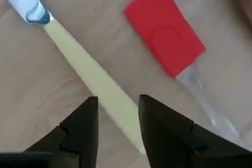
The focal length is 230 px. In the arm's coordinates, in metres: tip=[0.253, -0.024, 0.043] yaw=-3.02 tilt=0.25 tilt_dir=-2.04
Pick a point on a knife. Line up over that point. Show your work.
Knife: pixel (79, 61)
Where the gripper would land: (100, 81)
Offset right in the image ≈ -0.014 m
Offset up in the image ≈ 0.014 m
Image right, in the arm's axes = (cos(yaw), sin(yaw)) = (cos(-3.02), sin(-3.02)) = (-0.993, -0.121)
Image up, in the arm's axes = (-sin(yaw), cos(yaw)) = (0.121, -0.993)
Move = offset right · image right + offset up · image up = -0.014 · (-0.993, -0.121) + 0.014 · (0.121, -0.993) = (0.016, -0.012) m
Target = tip + move = (0.253, -0.024) + (0.016, -0.012) = (0.269, -0.036) m
Length of the move = √(0.016² + (-0.012)²) = 0.02000 m
Already lined up (within 0.02 m)? 0.02000 ≥ 0.02, so no
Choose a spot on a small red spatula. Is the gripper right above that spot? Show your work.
Small red spatula: pixel (164, 40)
Where the gripper would land: (100, 81)
Offset right in the image ≈ 0.043 m
Offset up in the image ≈ 0.028 m
Image right, in the arm's axes = (cos(yaw), sin(yaw)) = (cos(-3.02), sin(-3.02)) = (-0.993, -0.121)
Image up, in the arm's axes = (-sin(yaw), cos(yaw)) = (0.121, -0.993)
Move = offset right · image right + offset up · image up = 0.043 · (-0.993, -0.121) + 0.028 · (0.121, -0.993) = (-0.039, -0.033) m
Target = tip + move = (0.253, -0.024) + (-0.039, -0.033) = (0.214, -0.057) m
Length of the move = √((-0.039)² + (-0.033)²) = 0.051 m
Lined up (within 0.02 m)? 0.051 ≥ 0.02, so no
